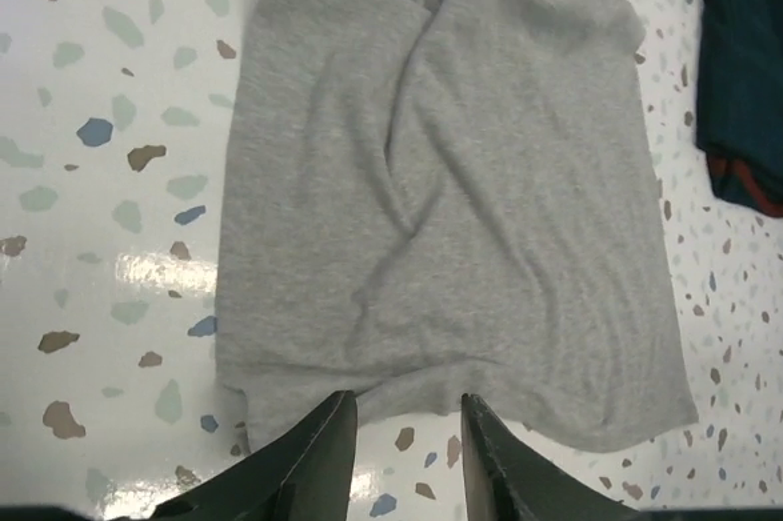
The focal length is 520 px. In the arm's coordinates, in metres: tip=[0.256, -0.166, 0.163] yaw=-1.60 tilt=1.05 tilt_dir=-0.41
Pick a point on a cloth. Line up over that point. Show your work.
Cloth: pixel (443, 233)
Where the gripper would land: (256, 386)
Gap right in the picture ≈ 0.120 m
Gap up in the picture ≈ 0.101 m
Picture right, in the arm's axes = (cos(yaw), sin(yaw)) = (cos(-1.60), sin(-1.60)) = (-0.029, -1.000)
Picture up, in the arm's axes = (-sin(yaw), cos(yaw)) = (1.000, -0.029)
Move = gap right · picture right + gap up · picture up = 0.120 · (-0.029, -1.000) + 0.101 · (1.000, -0.029) = (0.098, -0.123) m
Target = tip + move = (0.256, -0.166) + (0.098, -0.123) = (0.354, -0.289) m
Length of the move = √(0.098² + (-0.123)²) = 0.157 m
Lined up to begin with (within 0.02 m)? 0.157 ≥ 0.02, so no
